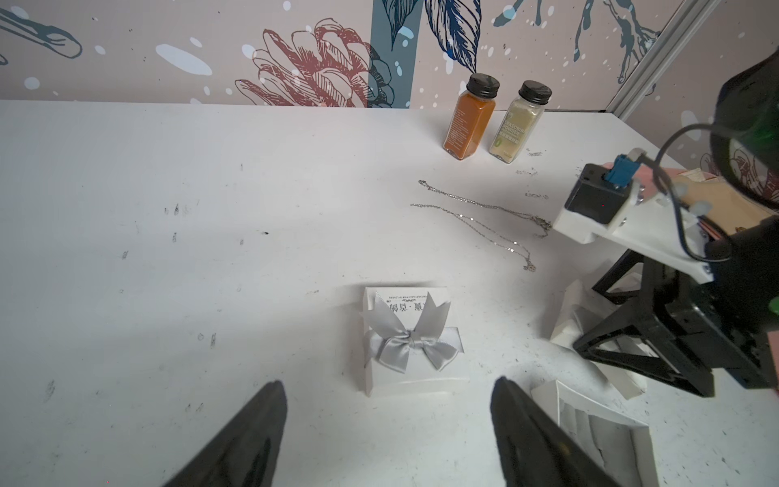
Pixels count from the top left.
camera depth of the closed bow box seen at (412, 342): 20 centimeters
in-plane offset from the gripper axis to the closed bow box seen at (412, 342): 2 centimeters to the right, 7 centimeters down
